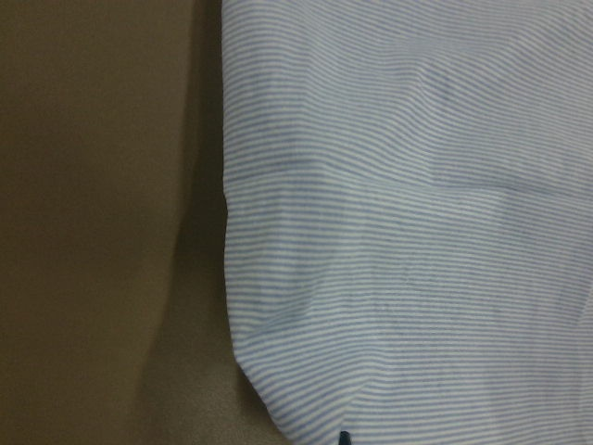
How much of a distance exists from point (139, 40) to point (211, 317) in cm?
12.0

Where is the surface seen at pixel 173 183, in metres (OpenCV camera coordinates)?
(-0.052, -0.018, 0.181)

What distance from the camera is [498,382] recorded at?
224mm

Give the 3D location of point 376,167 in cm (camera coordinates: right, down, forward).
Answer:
(3.5, -2.6, 19.2)

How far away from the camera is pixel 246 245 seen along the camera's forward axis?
0.18 metres

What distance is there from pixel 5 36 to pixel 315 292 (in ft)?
0.51

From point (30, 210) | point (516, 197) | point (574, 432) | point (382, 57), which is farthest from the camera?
point (574, 432)

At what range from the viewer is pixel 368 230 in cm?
18.9

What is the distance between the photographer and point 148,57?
0.18 m

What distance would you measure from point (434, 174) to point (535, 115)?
0.245 ft

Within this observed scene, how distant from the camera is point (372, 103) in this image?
19.3cm

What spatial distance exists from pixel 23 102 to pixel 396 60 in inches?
6.25

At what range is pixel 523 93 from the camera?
229mm

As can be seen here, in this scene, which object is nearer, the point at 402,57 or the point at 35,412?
the point at 35,412

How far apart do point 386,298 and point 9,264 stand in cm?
15.8

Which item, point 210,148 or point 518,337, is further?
point 518,337

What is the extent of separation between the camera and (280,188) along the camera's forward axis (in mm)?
174

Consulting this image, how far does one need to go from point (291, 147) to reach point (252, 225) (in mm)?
35

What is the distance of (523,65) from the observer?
0.745 ft

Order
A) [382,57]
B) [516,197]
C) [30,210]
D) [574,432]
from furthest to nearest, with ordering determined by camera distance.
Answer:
[574,432] → [516,197] → [382,57] → [30,210]

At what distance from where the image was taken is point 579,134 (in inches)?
9.45

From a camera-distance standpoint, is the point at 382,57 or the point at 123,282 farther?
the point at 382,57

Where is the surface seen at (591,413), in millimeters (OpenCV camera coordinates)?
(175, 112, 254)
